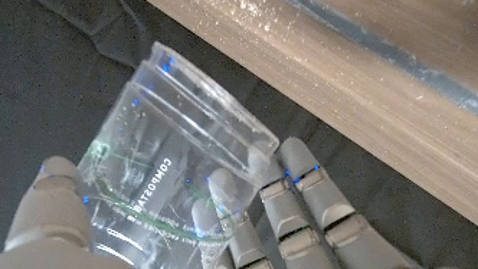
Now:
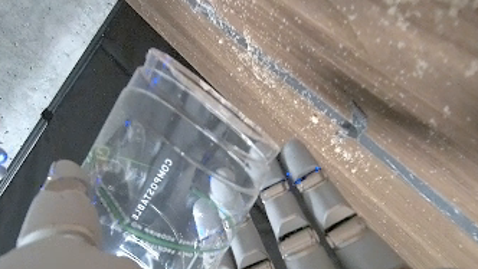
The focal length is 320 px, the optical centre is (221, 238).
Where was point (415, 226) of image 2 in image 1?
[337, 76]
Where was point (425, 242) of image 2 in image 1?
[352, 93]
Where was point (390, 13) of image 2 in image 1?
out of view
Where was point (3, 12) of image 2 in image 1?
out of view
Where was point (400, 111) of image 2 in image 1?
out of view
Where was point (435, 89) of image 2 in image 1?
out of view
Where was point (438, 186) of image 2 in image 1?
[334, 5]
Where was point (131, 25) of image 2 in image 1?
out of view
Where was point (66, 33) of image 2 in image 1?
out of view
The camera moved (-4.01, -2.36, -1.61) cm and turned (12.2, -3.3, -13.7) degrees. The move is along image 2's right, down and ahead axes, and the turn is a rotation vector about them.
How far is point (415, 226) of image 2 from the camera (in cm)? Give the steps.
In image 1: (337, 76)
Lens distortion: small, but non-square pixels can throw off triangulation
Depth ≈ 25.1 cm
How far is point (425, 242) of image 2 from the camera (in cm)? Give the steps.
In image 1: (352, 93)
Lens distortion: small, but non-square pixels can throw off triangulation
Depth ≈ 25.9 cm
